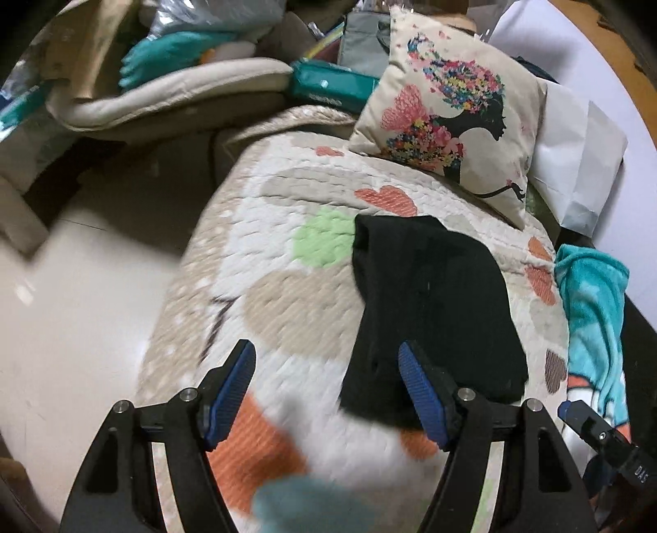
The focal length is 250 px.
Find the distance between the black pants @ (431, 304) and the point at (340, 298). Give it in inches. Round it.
3in

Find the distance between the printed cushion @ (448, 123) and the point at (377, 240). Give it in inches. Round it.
11in

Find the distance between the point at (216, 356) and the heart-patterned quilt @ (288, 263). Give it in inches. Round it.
4in

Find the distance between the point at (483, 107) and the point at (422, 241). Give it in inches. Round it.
12in

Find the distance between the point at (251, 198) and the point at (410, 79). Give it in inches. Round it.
12in

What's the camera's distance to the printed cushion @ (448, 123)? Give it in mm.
310mm

